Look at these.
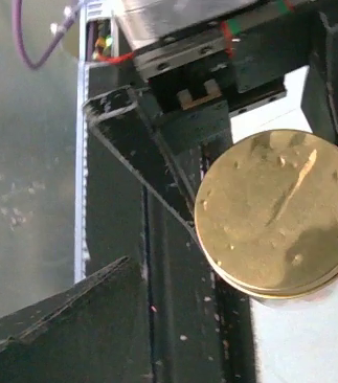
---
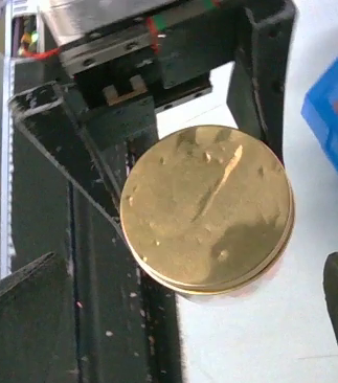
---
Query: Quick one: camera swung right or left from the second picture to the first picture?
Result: Left.
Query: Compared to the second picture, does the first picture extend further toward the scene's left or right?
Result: Left.
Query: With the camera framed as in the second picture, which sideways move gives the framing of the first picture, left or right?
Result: Left.
